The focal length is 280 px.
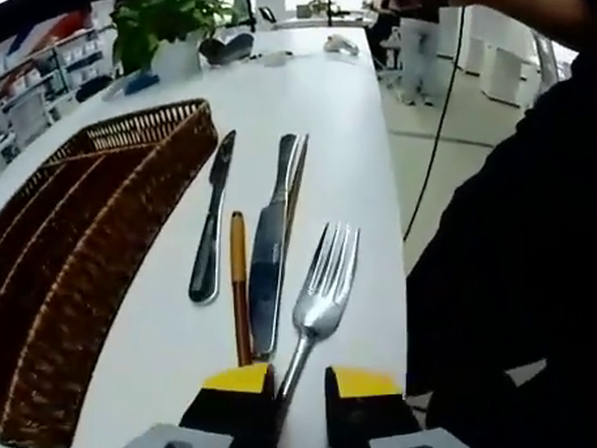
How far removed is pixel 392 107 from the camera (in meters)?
2.063

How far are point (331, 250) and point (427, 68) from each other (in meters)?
2.384

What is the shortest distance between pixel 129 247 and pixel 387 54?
11.030 ft

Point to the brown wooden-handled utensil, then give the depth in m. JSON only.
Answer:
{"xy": [242, 297], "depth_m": 0.149}

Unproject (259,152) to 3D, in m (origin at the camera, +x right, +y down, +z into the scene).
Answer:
(-0.040, -0.073, 0.271)

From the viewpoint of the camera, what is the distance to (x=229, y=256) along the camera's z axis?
17.8 cm

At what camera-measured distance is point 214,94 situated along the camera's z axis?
450 mm

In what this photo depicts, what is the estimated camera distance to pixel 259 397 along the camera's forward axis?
7.7 centimetres

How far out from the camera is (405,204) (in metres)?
1.254

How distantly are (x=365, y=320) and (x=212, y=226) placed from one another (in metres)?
0.125

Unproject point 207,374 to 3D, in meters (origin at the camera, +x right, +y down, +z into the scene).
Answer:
(-0.048, 0.077, 0.122)

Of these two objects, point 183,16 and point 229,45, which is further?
point 229,45

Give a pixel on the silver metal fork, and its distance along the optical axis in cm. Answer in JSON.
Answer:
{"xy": [319, 284], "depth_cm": 15.1}

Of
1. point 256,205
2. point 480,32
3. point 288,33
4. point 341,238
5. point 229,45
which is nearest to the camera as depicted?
point 341,238

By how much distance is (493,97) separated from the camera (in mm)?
2261

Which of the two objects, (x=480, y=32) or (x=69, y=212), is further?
(x=480, y=32)

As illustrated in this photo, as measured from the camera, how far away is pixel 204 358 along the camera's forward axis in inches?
5.05

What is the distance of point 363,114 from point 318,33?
113.4 centimetres

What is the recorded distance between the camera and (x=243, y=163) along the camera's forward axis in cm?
25.7

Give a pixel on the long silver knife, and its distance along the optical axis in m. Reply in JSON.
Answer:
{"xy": [272, 250], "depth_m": 0.168}
